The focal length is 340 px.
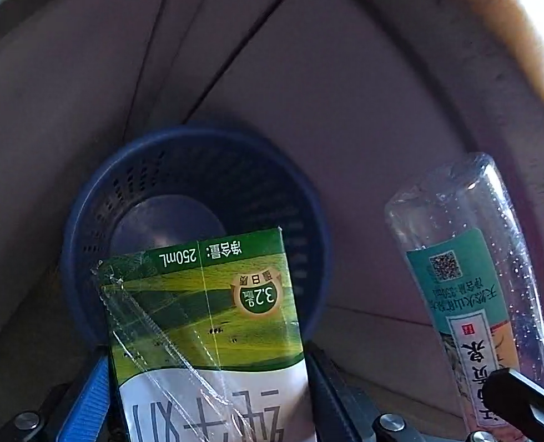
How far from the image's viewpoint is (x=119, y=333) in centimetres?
9.4

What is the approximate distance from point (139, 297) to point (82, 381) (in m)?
0.032

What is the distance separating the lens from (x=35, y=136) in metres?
0.154

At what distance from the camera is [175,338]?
0.095 metres

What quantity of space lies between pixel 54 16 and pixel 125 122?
0.777 ft

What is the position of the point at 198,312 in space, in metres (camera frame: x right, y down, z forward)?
(-0.022, 0.027, 0.098)

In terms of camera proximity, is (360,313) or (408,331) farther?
(360,313)

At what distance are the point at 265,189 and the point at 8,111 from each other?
0.263m

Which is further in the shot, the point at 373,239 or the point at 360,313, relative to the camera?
the point at 360,313

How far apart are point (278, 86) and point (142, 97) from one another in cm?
13.8

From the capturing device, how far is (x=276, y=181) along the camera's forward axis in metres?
0.329

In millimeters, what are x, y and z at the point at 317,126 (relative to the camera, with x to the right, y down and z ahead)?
(36, -72, 254)

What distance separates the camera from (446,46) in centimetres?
13.7

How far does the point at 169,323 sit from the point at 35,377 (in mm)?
820

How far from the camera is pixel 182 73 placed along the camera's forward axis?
0.291 metres

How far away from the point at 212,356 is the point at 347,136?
0.637ft

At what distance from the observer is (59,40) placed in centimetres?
10.6

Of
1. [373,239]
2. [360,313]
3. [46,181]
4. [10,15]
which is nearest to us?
[10,15]

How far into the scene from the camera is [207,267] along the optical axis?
104 millimetres

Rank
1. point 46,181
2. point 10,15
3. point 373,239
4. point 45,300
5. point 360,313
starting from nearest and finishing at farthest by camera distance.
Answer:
point 10,15, point 46,181, point 373,239, point 360,313, point 45,300

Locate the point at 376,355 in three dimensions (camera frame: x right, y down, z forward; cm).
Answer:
(20.2, 23.8, 57.8)

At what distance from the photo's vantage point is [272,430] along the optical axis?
0.290 ft

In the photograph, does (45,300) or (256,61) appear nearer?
(256,61)
